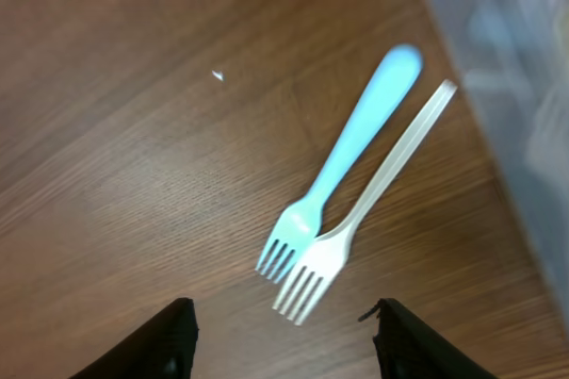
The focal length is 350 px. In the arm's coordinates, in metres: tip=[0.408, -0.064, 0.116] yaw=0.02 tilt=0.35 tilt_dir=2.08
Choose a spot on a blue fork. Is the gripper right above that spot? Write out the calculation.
Blue fork: at (296, 227)
Going straight down, the gripper lands at: (320, 216)
Gap right in the picture ≈ -0.015 m
Gap up in the picture ≈ -0.009 m
Picture right, in the arm's axes = (cos(yaw), sin(yaw)) = (cos(0.02), sin(0.02)) = (1.000, 0.020)
Picture up, in the arm's axes = (-sin(yaw), cos(yaw)) = (-0.020, 1.000)
Move = gap right * picture right + gap up * picture up = -0.015 * (1.000, 0.020) + (-0.009) * (-0.020, 1.000) = (-0.015, -0.009) m
New position = tip + move = (0.408, -0.064) + (-0.015, -0.009) = (0.393, -0.073) m
Distance to move = sqrt((-0.015)^2 + (-0.009)^2) = 0.017 m
Lined up (within 0.02 m)? 0.017 < 0.02, so yes
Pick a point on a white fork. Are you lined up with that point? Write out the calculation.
White fork: at (321, 264)
Going straight down, the gripper lands at: (320, 216)
Gap right in the picture ≈ 0.001 m
Gap up in the picture ≈ -0.033 m
Picture right, in the arm's axes = (cos(yaw), sin(yaw)) = (cos(0.02), sin(0.02)) = (1.000, 0.020)
Picture up, in the arm's axes = (-sin(yaw), cos(yaw)) = (-0.020, 1.000)
Move = gap right * picture right + gap up * picture up = 0.001 * (1.000, 0.020) + (-0.033) * (-0.020, 1.000) = (0.002, -0.033) m
New position = tip + move = (0.408, -0.064) + (0.002, -0.033) = (0.410, -0.097) m
Distance to move = sqrt(0.002^2 + (-0.033)^2) = 0.033 m
Lined up (within 0.02 m)? 0.033 >= 0.02, so no
